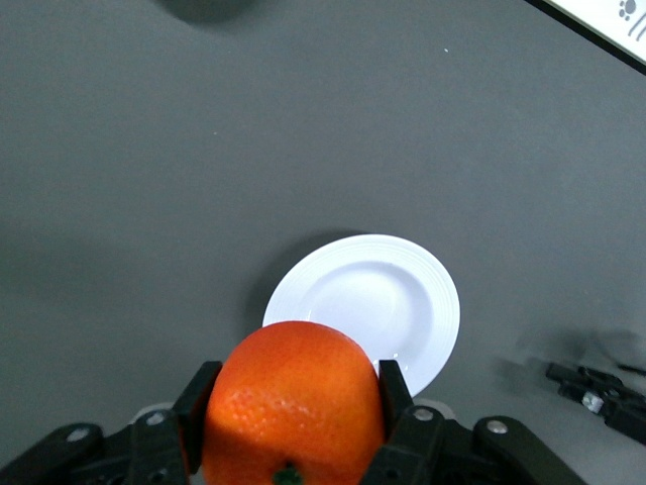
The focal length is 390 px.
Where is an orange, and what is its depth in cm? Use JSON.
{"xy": [295, 416], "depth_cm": 11.3}
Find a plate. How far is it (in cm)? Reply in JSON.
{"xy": [378, 288], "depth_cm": 43.2}
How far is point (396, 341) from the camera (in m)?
0.454
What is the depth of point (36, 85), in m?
0.332
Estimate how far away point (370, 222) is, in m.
0.423
